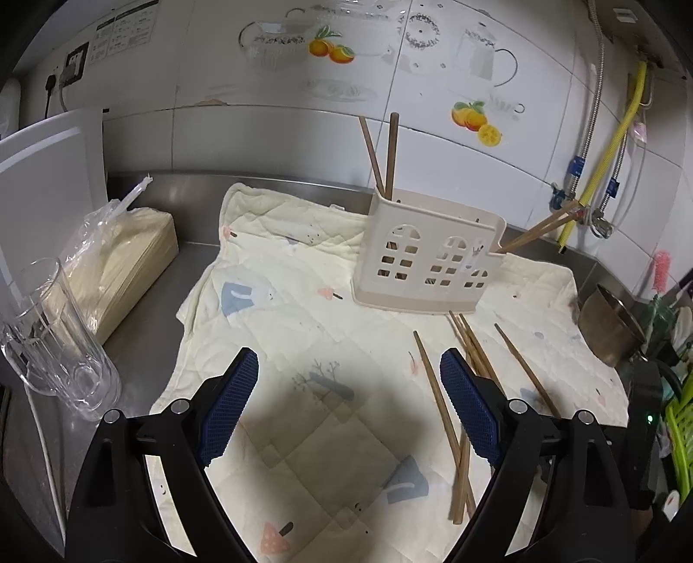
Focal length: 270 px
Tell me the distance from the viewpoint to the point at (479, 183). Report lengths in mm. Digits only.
397

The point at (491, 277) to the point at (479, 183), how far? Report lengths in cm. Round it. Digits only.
17

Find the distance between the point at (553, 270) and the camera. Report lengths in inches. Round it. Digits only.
18

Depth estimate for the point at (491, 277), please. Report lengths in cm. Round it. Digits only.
34

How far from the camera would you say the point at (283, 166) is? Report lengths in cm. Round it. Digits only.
37

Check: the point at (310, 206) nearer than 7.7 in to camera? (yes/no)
No

